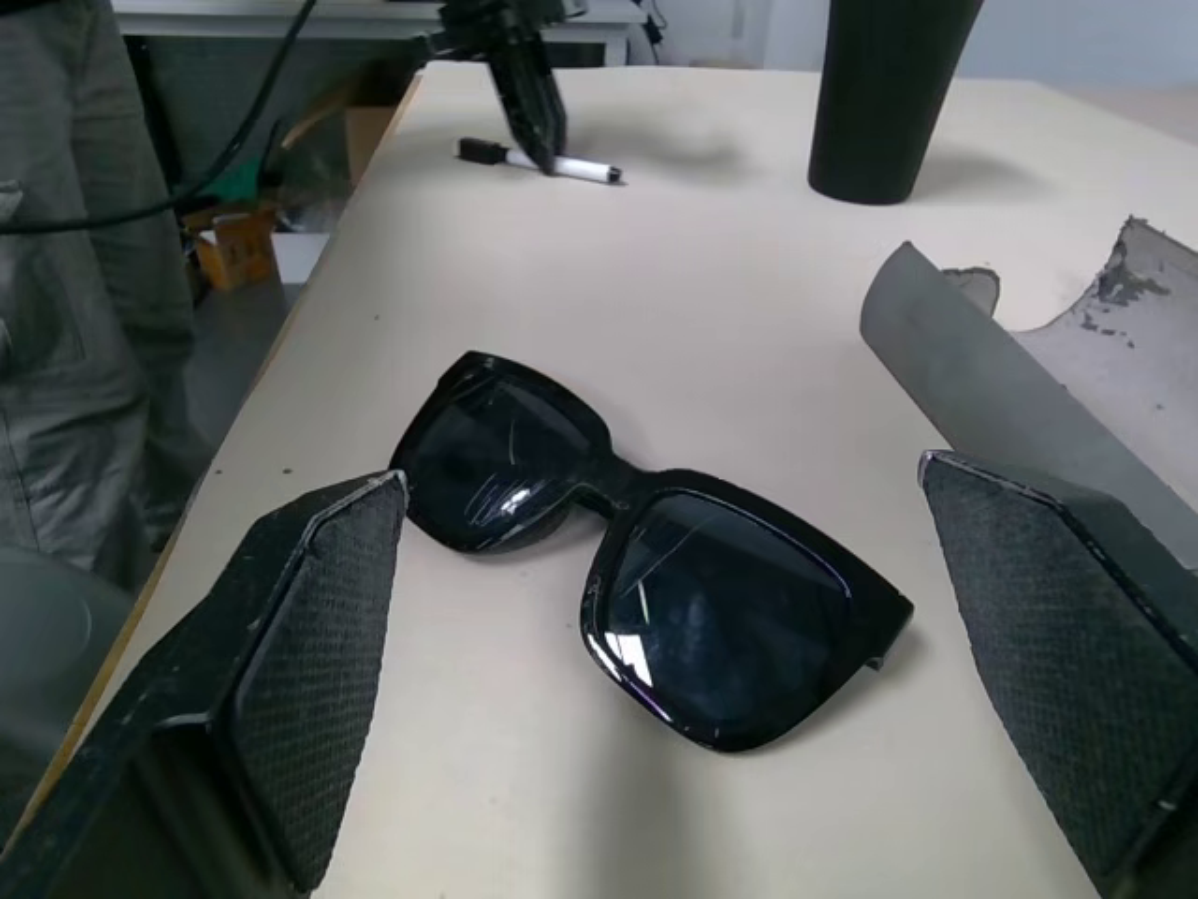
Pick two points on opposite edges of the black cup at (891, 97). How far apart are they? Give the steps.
True size: about 6.1 cm
Edges: (821, 88), (940, 104)
Size in the image = sqrt((940 - 821)^2 + (104 - 88)^2) = 120 px
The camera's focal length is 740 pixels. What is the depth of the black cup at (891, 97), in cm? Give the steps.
Distance = focal length * true size / size in the image = 740 * 6.1 / 120 = 37.6 cm
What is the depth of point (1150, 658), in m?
0.062
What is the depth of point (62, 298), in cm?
69.5
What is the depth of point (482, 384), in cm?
20.3
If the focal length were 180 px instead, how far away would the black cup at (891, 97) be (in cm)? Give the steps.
Distance = focal length * true size / size in the image = 180 * 6.1 / 120 = 9.2 cm
